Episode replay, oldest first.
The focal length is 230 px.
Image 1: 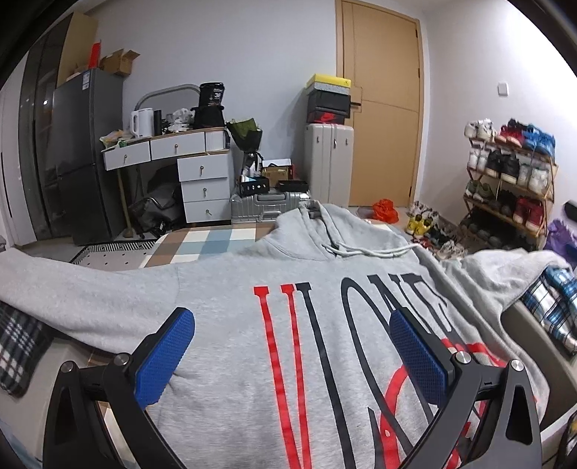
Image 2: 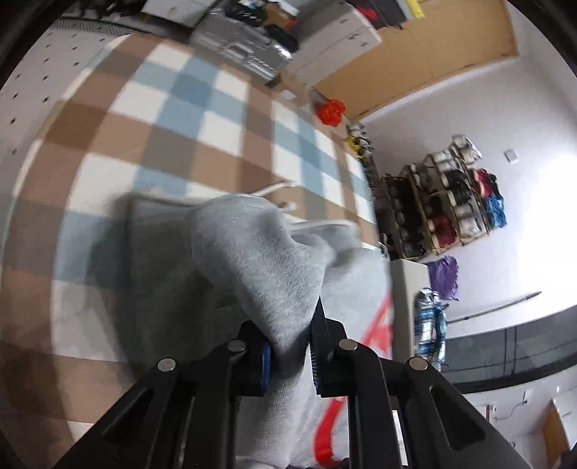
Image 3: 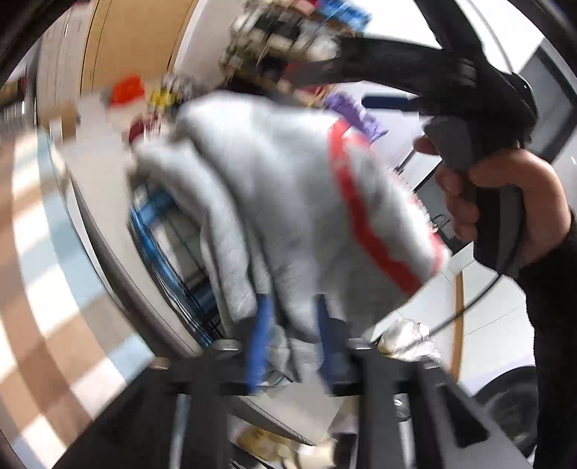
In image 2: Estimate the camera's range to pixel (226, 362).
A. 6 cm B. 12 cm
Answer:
A
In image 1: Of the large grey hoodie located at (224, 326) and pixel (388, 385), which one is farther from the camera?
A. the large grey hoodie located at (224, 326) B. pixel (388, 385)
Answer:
A
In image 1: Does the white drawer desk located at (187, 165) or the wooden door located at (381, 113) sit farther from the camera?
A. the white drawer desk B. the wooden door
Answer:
B
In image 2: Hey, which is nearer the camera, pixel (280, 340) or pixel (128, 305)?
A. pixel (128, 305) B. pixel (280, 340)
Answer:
B
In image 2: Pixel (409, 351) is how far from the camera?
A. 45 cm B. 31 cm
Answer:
A
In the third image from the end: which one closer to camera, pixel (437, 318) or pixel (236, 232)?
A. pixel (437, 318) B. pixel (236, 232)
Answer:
A
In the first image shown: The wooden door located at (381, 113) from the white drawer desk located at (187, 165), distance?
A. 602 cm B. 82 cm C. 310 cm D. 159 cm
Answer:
D
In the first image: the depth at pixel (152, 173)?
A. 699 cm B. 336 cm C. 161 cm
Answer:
C
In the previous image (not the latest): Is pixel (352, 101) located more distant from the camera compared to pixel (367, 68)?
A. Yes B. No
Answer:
A
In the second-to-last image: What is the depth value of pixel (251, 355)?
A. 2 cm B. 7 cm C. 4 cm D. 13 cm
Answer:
B
